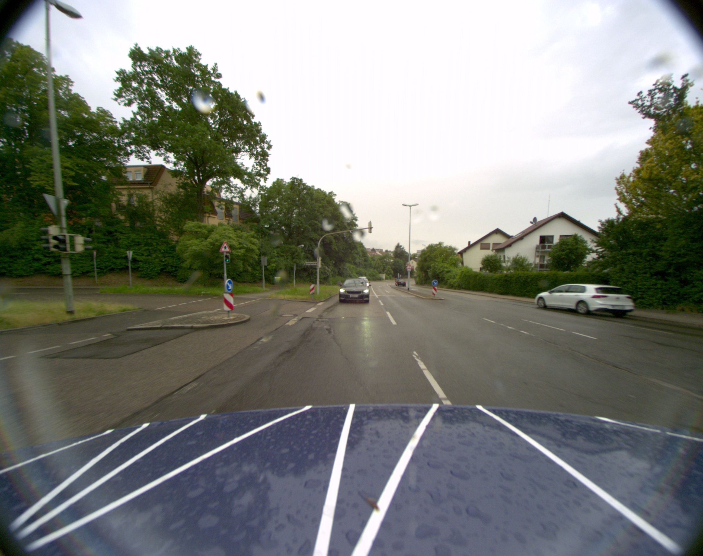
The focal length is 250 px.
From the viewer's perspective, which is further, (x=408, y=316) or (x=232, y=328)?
(x=408, y=316)

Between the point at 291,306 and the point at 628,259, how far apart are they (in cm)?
1851

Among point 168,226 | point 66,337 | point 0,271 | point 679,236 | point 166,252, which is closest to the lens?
point 66,337

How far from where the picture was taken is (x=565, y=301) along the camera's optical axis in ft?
41.1

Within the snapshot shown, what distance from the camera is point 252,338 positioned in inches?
273

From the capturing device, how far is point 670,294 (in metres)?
11.7

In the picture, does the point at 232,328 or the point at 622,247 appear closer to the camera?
the point at 232,328

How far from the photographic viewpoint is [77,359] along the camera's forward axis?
500 centimetres

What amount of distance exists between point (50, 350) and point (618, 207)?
937 inches

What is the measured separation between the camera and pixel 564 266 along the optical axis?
98.6 feet

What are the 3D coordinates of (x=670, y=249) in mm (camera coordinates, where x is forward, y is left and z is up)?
(11463, -14765, 1463)

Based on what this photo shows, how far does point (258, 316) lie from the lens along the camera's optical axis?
10.3m

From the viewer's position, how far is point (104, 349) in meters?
5.72

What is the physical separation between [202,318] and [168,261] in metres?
20.5

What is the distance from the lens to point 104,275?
21.9 meters

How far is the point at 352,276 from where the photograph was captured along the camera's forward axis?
209ft

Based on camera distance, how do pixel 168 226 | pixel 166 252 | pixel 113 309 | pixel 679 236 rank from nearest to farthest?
pixel 113 309, pixel 679 236, pixel 166 252, pixel 168 226

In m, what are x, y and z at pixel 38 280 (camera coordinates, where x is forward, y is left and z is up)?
(19.41, 24.71, 0.05)

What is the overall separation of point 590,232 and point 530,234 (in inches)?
289

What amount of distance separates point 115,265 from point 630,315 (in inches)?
1373

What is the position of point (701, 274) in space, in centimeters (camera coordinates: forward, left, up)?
(1064, -1502, 26)

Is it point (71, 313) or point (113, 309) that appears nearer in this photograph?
point (71, 313)

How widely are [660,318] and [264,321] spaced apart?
667 inches
